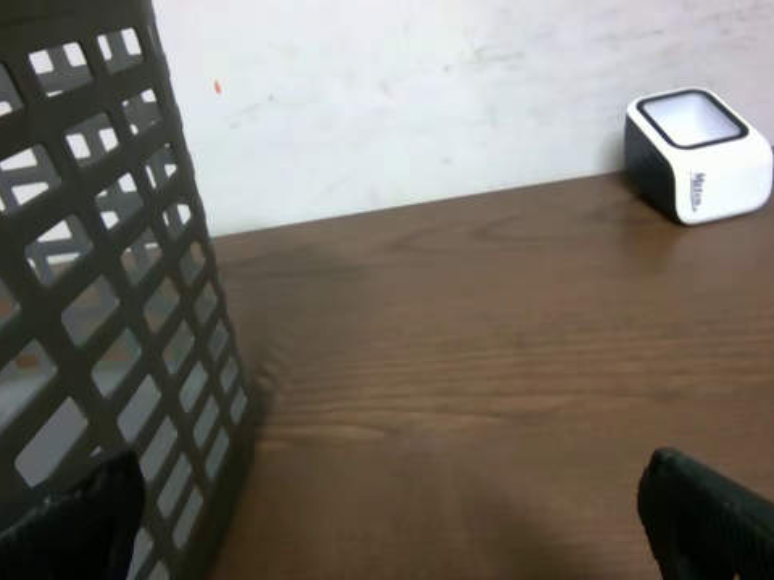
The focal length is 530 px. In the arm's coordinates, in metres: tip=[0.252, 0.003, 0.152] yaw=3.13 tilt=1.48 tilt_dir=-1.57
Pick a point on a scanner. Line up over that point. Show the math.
Scanner: at (699, 157)
Spot straight below the gripper: below the image
Offset right in the image ~ 0.241 m
Offset up in the image ~ 0.355 m
Image right, in the arm's axes = (cos(yaw), sin(yaw)) = (cos(3.13), sin(3.13)) = (-1.000, 0.012)
Image up, in the arm's axes = (-sin(yaw), cos(yaw)) = (-0.012, -1.000)
Move = offset right * image right + offset up * image up = 0.241 * (-1.000, 0.012) + 0.355 * (-0.012, -1.000) = (-0.245, -0.352) m
Goal = tip + move = (0.252, 0.003) + (-0.245, -0.352) = (0.007, -0.349) m
Distance to move = sqrt((-0.245)**2 + (-0.352)**2) = 0.429 m
Already lined up (within 0.02 m)? 0.429 >= 0.02, so no
